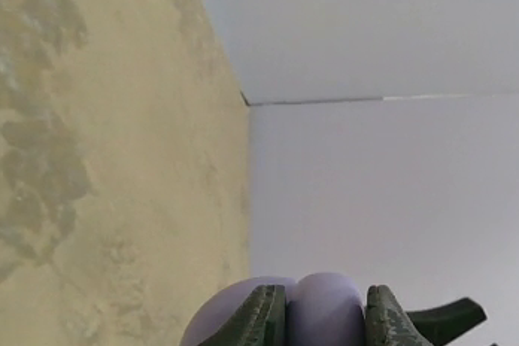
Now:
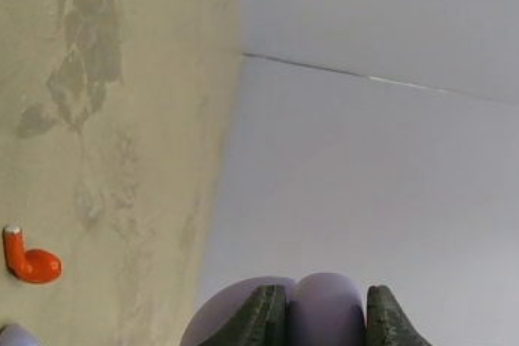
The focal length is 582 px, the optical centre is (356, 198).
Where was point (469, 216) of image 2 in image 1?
[508, 218]
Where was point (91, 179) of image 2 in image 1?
[79, 300]
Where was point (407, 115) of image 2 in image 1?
[424, 128]
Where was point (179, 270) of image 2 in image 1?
hidden
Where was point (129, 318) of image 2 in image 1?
out of view
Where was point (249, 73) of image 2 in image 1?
[259, 123]
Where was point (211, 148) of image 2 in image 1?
[230, 210]
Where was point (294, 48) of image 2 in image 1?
[296, 89]
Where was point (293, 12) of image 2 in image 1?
[284, 57]
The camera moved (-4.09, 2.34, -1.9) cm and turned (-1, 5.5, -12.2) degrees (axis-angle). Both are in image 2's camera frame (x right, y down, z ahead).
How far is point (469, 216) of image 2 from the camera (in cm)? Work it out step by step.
Match in image 1: (508, 218)
Lens distortion: small
Corrected for the turn = (508, 218) rotated by (1, -5.5, 12.2) degrees = (444, 233)
Shift in x = 444 − 469 = -25 px
Pixels from centre = 444 − 356 = 88 px
Depth = (focal length × move right − pixels from centre × move ahead) / shift = (582 × (-4.09) − 88 × (-1.9)) / (-25) = (-2380.38 − (-167.2)) / (-25) = -2213.18 / (-25) = 88.5 cm
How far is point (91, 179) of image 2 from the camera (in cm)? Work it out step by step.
Match in image 1: (79, 300)
Lens distortion: small
Corrected for the turn = (79, 300) rotated by (1, -5.5, 12.2) degrees = (-7, 225)
Shift in x = -7 − 91 = -98 px
Pixels from centre = -7 − 356 = -363 px
Depth = (focal length × move right − pixels from centre × move ahead) / shift = (582 × (-4.09) − (-363) × (-1.9)) / (-98) = (-2380.38 − 689.7) / (-98) = -3070.08 / (-98) = 31.3 cm
